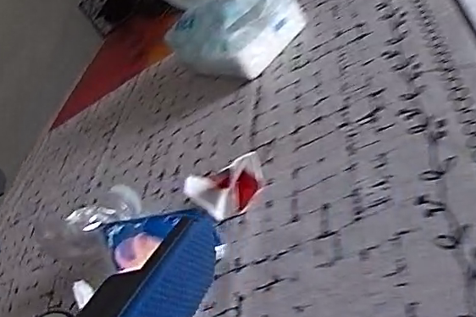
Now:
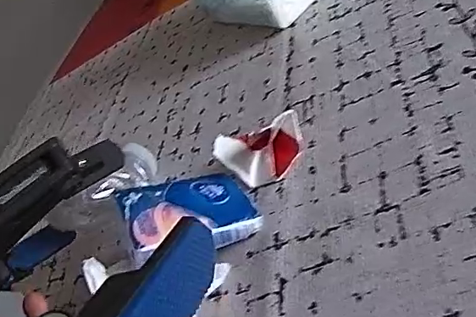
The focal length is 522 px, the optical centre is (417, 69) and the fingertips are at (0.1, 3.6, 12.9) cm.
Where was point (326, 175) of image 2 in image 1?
[280, 208]
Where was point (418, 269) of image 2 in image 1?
[348, 285]
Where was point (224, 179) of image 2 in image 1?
[196, 213]
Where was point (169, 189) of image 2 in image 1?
[147, 222]
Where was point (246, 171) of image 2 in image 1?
[214, 206]
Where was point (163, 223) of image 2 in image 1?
[140, 249]
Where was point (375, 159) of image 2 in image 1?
[321, 193]
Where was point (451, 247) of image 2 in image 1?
[375, 266]
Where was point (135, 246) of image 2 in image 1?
[116, 269]
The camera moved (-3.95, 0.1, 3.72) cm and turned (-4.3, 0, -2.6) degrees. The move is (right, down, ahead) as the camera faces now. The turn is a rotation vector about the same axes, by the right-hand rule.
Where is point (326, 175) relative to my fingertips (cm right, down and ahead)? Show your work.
Same point in image 1: (280, 208)
Lens distortion: too large to triangulate
Depth ≈ 28.0 cm
Right of the camera ≈ -5.0 cm
Down from the camera ≈ 5.9 cm
Offset = (right, down, depth) − fingertips = (-5.0, 5.9, 28.0) − (0.1, 3.6, 12.9) = (-5.1, 2.3, 15.1) cm
Between the fingers? no
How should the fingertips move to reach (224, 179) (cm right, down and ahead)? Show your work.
Same point in image 1: (196, 213)
Lens distortion: too large to triangulate
Depth ≈ 28.3 cm
Right of the camera ≈ -11.1 cm
Down from the camera ≈ 6.4 cm
Offset = (right, down, depth) − fingertips = (-11.1, 6.4, 28.3) − (0.1, 3.6, 12.9) = (-11.2, 2.8, 15.4) cm
Between the fingers? no
